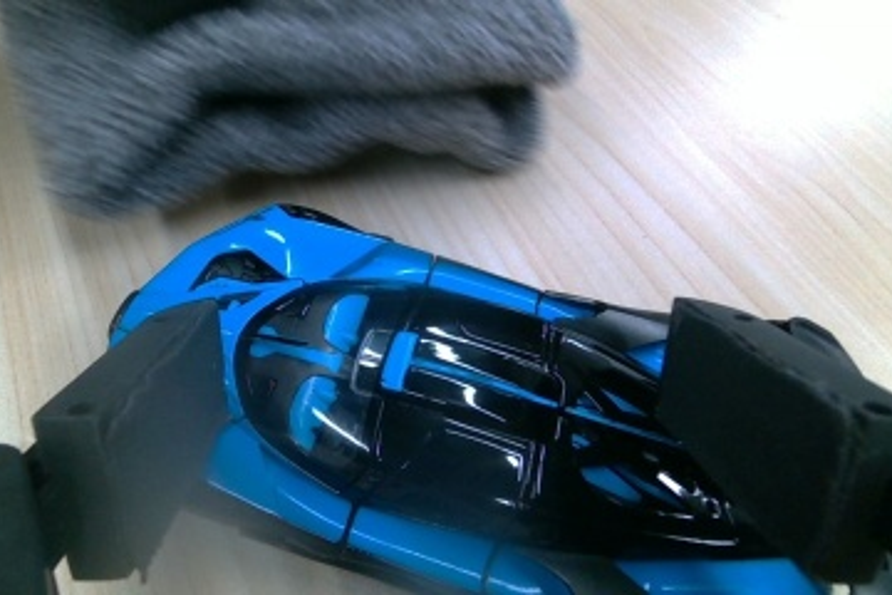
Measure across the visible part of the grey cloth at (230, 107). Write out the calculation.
Real size ≈ 13.5 cm
Edge pixels: (26, 107), (538, 107)
Size in pixels = 538 - 26 = 512 px
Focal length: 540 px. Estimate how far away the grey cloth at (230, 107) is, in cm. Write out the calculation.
Depth = focal length × real size / size in pixels = 540 × 13.5 / 512 = 14.2 cm
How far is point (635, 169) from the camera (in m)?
0.170
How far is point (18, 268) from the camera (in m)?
0.138
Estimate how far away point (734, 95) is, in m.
0.192
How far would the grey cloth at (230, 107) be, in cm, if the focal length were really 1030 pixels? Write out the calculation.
Depth = focal length × real size / size in pixels = 1030 × 13.5 / 512 = 27.2 cm
